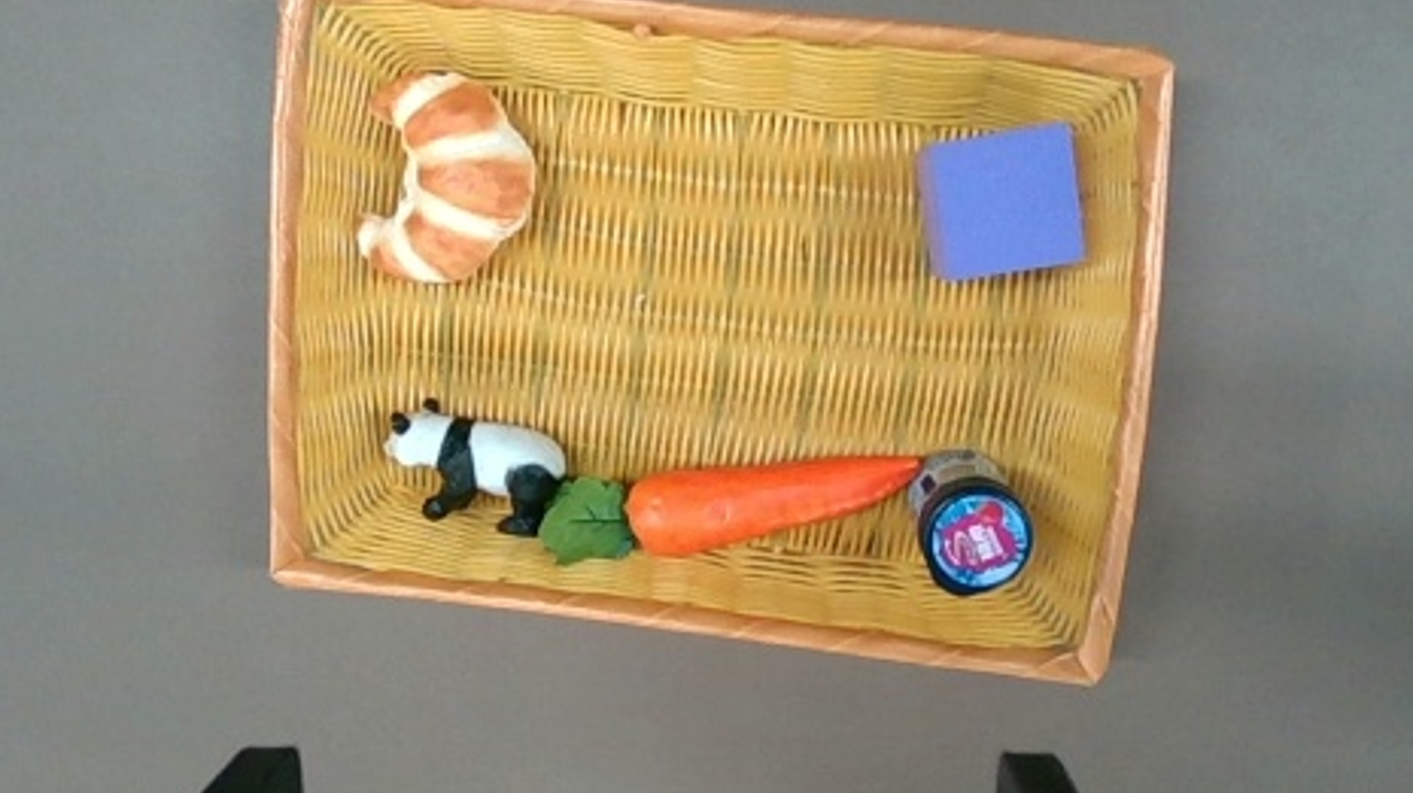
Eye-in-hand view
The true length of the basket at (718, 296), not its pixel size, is 15.6 in.
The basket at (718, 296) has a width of 10.9 in.
